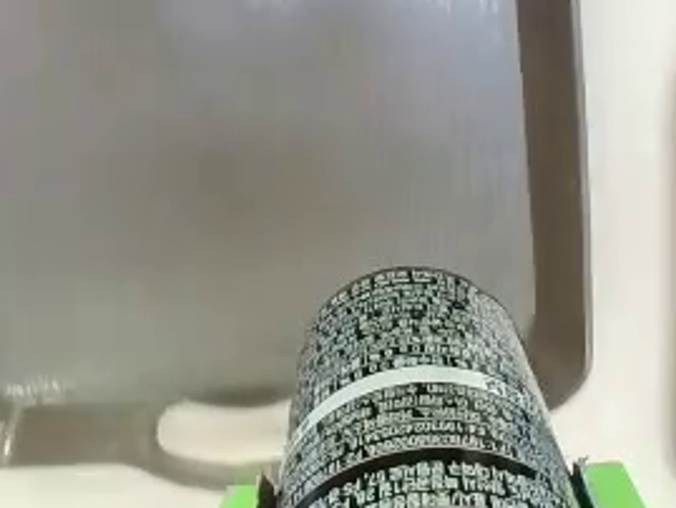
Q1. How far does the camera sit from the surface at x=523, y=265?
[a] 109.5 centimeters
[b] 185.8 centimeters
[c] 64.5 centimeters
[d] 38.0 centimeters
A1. [d] 38.0 centimeters

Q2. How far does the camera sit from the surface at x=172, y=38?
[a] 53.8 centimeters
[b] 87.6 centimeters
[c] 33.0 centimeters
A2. [c] 33.0 centimeters

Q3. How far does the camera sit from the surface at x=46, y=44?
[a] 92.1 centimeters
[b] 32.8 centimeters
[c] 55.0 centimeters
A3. [b] 32.8 centimeters

